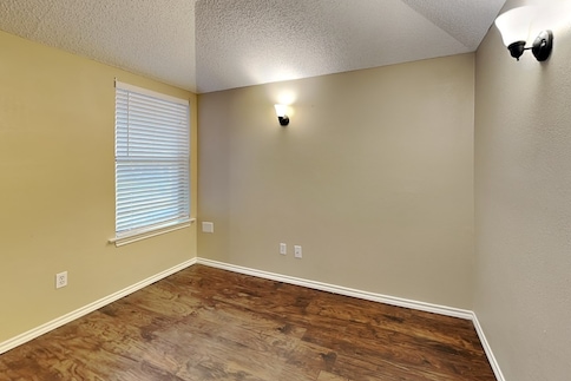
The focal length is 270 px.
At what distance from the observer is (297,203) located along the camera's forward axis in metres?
2.99

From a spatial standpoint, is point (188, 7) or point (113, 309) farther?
point (113, 309)

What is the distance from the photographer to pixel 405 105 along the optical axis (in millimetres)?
2392

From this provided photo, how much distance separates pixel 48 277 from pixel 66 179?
80 centimetres

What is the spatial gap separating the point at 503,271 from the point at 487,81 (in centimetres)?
127

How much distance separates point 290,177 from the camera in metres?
3.01

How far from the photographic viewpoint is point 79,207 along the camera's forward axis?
2.53 meters

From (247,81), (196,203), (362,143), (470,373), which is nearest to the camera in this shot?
(470,373)

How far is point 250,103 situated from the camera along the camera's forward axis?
3.23 meters

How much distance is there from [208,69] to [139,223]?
1.82 m

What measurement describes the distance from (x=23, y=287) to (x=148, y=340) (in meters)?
1.02

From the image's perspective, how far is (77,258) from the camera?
253cm

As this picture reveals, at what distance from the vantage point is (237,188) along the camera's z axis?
11.1 ft

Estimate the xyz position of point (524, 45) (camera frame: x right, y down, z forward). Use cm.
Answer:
(106, -64, 111)

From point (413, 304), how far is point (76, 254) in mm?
3057

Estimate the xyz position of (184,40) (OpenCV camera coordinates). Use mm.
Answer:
(-810, -1230, 2257)

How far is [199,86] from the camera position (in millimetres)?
3351

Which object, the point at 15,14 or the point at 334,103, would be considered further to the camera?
the point at 334,103

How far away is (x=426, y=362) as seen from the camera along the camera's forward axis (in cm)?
178

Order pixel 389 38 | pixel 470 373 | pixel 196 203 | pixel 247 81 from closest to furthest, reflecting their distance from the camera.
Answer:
pixel 470 373 → pixel 389 38 → pixel 247 81 → pixel 196 203

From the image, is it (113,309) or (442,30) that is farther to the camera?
(113,309)

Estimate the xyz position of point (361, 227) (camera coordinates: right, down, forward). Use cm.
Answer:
(77, 36, 265)

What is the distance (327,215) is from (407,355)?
4.51 ft
